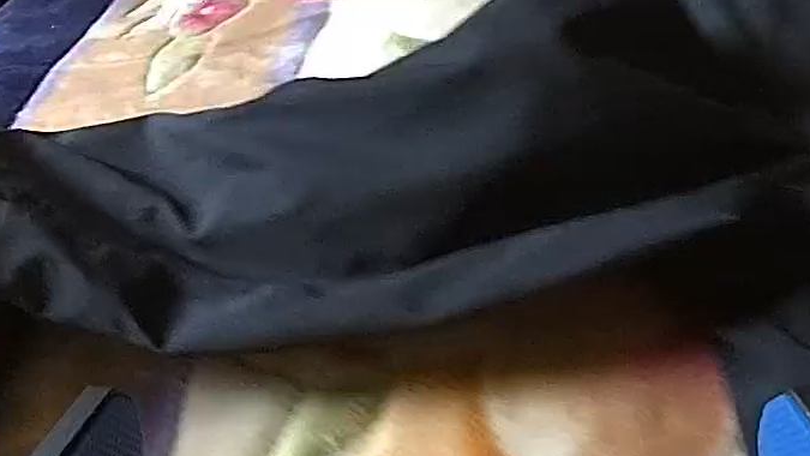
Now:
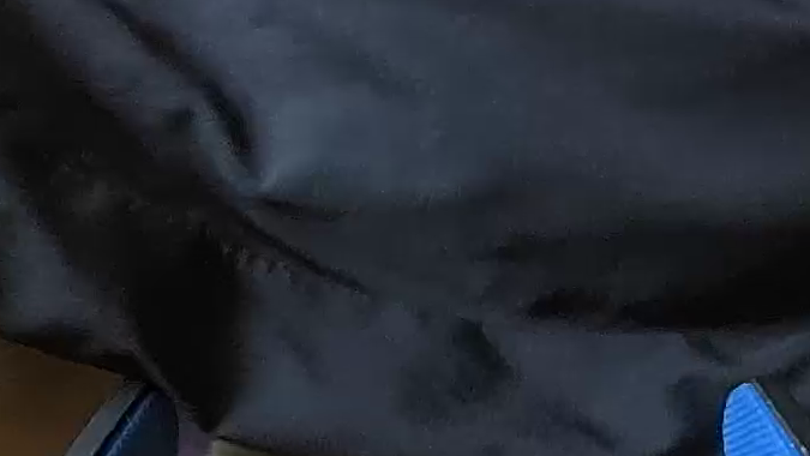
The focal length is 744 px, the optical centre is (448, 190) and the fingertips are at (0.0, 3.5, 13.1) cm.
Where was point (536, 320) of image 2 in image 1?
[348, 276]
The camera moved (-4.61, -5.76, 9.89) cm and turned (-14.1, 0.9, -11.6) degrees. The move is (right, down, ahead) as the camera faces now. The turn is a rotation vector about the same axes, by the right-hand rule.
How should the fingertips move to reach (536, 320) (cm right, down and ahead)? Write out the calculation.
Match in image 1: (348, 276)
Lens distortion: small
Without the rotation = (348, 276) rotated by (14.1, -0.9, 11.6) degrees = (339, 70)
Parallax in y = 70 - 320 = -250 px
Pixels from centre = 70 - 190 = -120 px
Depth = (focal length · move down - pixels from centre · move ahead) / parallax = (744 · (-5.76) - (-120) · 9.89) / (-250) = (-4285.44 - (-1186.8)) / (-250) = -3098.64 / (-250) = 12.4 cm
Right of the camera = (x - centre x) · depth / focal length = (536 - 448) · 12.4 / 744 = 1.5 cm
Down from the camera = (y - centre y) · depth / focal length = (320 - 190) · 12.4 / 744 = 2.2 cm
Offset = (right, down, depth) - fingertips = (1.5, 2.2, 12.4) - (0.0, 3.5, 13.1) = (1.5, -1.3, -0.7) cm
If I closed now, would that point be between the fingertips? maybe
